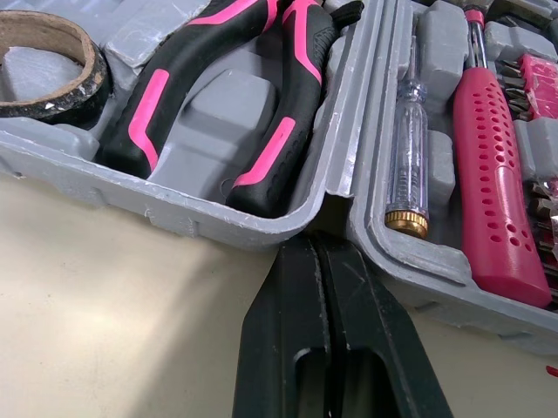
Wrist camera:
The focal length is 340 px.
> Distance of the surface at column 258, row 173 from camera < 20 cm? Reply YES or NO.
YES.
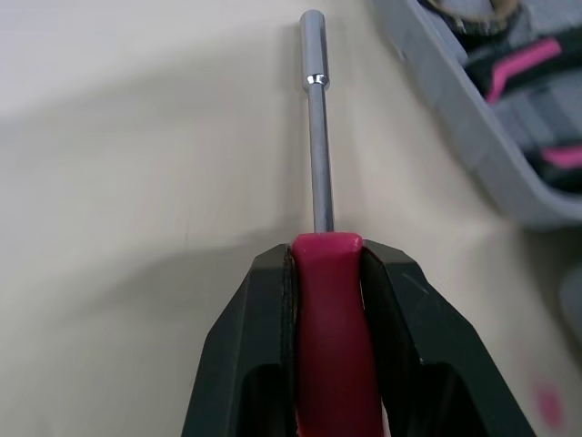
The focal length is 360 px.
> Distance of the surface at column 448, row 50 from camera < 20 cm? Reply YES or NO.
YES.
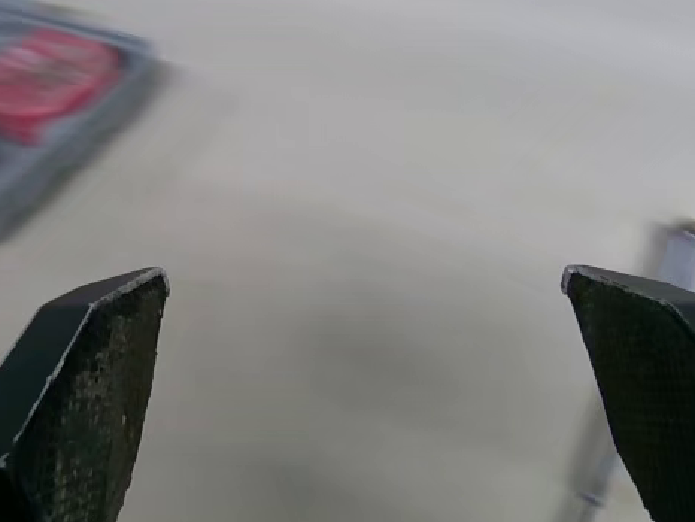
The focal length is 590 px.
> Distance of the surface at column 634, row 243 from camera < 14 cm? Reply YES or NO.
NO.
